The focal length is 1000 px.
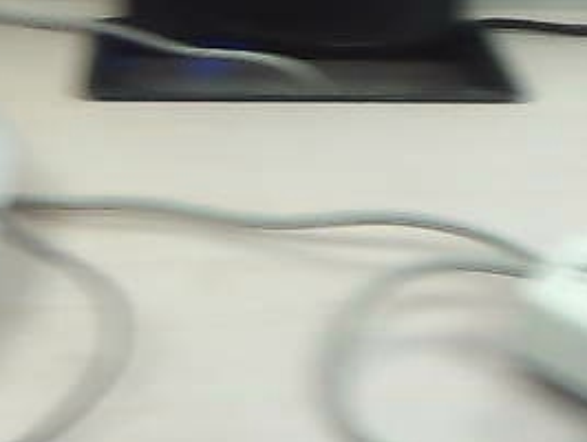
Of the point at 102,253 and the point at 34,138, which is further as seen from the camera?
the point at 34,138

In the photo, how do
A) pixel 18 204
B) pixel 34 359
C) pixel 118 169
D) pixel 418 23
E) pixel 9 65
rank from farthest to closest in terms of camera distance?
pixel 418 23, pixel 9 65, pixel 118 169, pixel 18 204, pixel 34 359

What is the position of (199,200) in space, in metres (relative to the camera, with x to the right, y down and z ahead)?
(-0.046, -0.010, 0.489)

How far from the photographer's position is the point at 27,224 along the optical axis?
46.4 centimetres

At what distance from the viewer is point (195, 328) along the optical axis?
16.08 inches

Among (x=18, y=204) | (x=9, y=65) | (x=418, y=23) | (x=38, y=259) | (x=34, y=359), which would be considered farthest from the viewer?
(x=418, y=23)

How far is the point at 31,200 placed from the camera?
18.68 inches

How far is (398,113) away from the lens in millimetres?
573

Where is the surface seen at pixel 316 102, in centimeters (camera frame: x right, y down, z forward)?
(1.3, -6.9, 57.9)

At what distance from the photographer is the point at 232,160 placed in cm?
52.1

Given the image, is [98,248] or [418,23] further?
[418,23]

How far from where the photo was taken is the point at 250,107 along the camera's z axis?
0.573 metres

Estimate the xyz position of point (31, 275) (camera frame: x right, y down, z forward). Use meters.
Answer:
(-0.111, 0.023, 0.432)

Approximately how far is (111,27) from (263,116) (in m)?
0.140

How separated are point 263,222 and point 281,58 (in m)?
0.159

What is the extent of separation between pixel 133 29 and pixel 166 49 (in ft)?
0.131

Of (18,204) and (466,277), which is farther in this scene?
(18,204)

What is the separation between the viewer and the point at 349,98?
1.921ft

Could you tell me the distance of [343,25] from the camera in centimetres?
65.6

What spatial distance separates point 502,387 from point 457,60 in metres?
0.303

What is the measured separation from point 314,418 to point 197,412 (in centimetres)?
4.3

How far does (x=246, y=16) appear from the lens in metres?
0.649

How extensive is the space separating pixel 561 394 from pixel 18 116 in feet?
1.072
